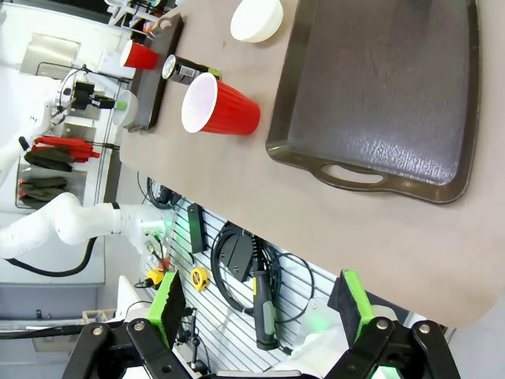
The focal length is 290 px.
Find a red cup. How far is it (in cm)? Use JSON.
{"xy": [215, 108], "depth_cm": 39.8}
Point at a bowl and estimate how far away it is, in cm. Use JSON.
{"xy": [256, 20], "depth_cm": 43.7}
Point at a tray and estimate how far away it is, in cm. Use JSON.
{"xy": [379, 91], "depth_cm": 32.1}
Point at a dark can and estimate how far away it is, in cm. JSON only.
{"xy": [179, 70], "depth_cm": 50.6}
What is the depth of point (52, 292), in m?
3.82
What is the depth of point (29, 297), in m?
3.53
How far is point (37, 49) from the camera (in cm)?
250.8
